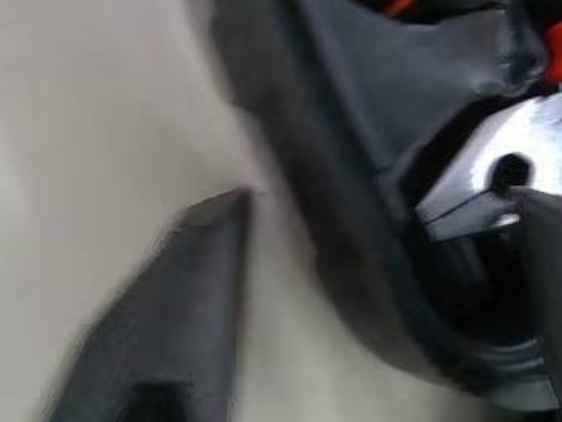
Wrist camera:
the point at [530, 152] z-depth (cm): 10.4
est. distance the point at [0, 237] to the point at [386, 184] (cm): 5.8
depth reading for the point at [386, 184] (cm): 9.3
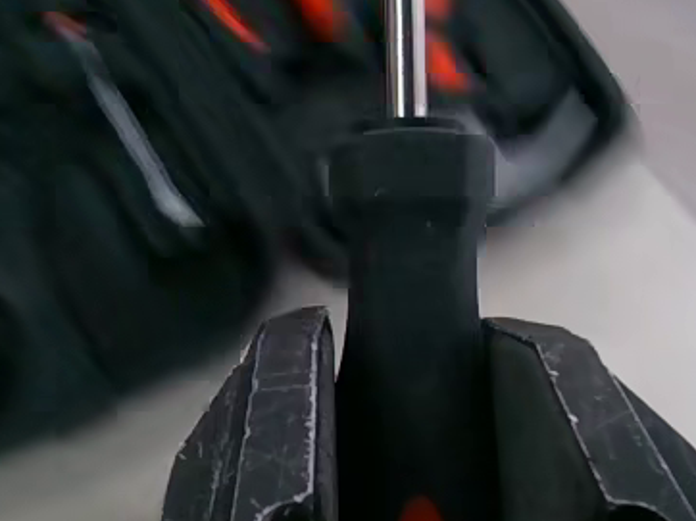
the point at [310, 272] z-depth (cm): 23.9
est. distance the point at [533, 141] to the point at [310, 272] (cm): 9.9
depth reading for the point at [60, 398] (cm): 20.4
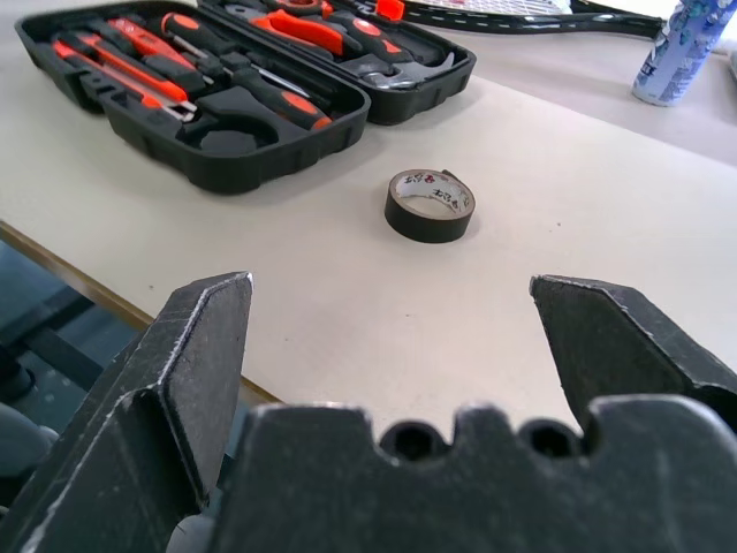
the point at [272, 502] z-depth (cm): 4.1
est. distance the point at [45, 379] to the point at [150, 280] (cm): 83.5
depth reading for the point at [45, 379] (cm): 85.0
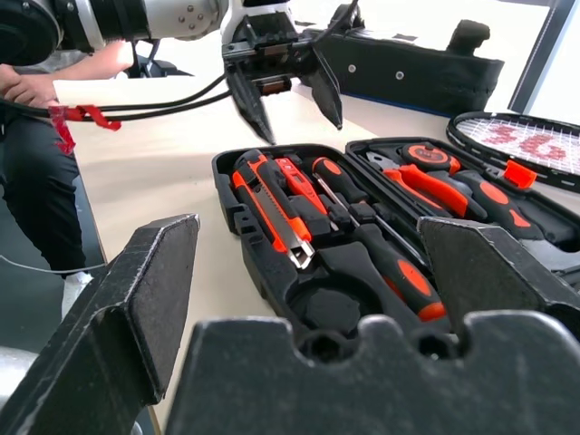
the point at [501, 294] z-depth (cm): 6.7
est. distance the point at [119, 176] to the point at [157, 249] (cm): 33.2
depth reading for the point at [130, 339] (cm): 6.1
